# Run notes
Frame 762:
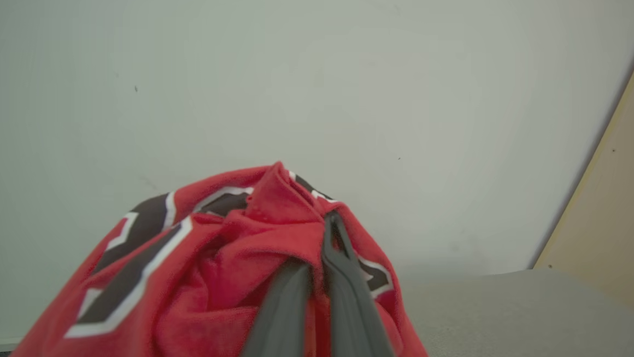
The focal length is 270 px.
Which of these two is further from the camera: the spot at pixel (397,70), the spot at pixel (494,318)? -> the spot at pixel (397,70)
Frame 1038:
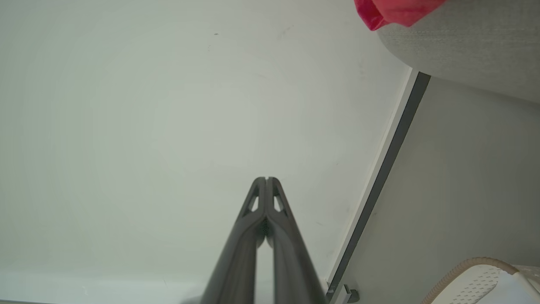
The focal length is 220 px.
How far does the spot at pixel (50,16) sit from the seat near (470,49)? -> about 79.6 centimetres
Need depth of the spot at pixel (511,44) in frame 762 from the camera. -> about 59.6 centimetres
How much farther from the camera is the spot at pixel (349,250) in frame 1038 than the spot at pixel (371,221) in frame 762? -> 21.1 centimetres
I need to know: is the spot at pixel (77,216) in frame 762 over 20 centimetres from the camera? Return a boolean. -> true
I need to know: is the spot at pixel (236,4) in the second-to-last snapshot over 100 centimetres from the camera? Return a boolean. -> false
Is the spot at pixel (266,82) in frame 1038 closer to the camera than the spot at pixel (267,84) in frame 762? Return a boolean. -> false
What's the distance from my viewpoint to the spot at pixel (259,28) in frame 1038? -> about 53.1 centimetres
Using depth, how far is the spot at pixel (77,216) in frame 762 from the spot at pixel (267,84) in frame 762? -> about 40.5 centimetres
